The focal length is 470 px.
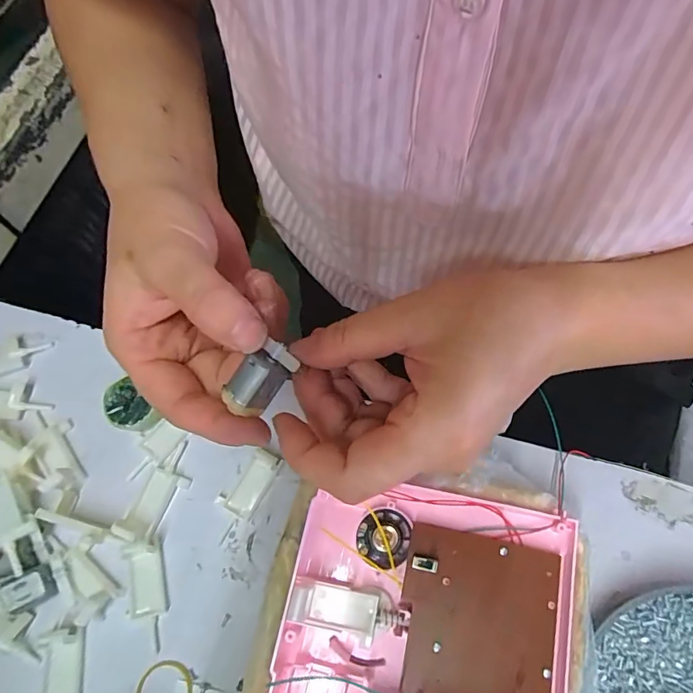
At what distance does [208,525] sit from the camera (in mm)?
281

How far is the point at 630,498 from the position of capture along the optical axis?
0.847ft

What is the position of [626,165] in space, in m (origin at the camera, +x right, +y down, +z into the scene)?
(0.111, -0.071, 0.179)

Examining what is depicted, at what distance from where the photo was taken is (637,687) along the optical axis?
0.213m

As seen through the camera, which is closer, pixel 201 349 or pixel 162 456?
pixel 201 349

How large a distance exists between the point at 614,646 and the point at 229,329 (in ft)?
0.792

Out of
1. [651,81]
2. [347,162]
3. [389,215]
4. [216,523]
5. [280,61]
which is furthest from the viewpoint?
[216,523]

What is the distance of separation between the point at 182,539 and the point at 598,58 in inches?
12.05

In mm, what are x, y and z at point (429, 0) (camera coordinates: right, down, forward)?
(31, -126, 175)

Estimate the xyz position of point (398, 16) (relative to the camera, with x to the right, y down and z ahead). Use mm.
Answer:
(20, -122, 178)

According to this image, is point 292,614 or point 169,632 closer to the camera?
point 292,614

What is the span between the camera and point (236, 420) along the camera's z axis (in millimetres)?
203

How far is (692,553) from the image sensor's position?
0.796 feet

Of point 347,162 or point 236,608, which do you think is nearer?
point 347,162

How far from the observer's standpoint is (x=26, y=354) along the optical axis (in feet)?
1.084

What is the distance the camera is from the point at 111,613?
0.875 ft

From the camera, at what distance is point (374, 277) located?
287 mm

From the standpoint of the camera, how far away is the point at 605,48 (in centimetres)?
16.3

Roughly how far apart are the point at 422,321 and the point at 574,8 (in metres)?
0.118

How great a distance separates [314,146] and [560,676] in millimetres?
264

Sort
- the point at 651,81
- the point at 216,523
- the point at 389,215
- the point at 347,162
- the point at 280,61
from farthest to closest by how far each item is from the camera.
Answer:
the point at 216,523 → the point at 389,215 → the point at 347,162 → the point at 280,61 → the point at 651,81

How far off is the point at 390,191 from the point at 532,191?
0.066 meters

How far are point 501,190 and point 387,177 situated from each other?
0.172 feet
